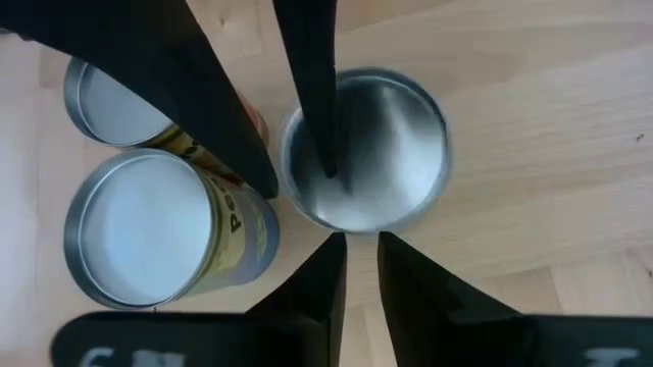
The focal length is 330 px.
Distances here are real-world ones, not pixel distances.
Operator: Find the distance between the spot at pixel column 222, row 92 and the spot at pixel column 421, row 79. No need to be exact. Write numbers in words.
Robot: Eighteen centimetres.
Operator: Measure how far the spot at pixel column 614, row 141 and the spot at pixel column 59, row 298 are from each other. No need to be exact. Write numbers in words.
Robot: Forty-five centimetres.
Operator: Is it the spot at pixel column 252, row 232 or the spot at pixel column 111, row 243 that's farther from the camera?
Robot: The spot at pixel column 252, row 232.
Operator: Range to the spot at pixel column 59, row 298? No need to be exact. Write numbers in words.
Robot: Twenty-nine centimetres.
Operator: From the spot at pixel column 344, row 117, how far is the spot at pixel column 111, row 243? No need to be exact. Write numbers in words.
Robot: Twelve centimetres.
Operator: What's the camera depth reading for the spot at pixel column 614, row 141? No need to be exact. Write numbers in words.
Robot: Twenty-one centimetres.
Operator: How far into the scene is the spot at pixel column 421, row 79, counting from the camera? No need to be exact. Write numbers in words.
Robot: Twenty-four centimetres.
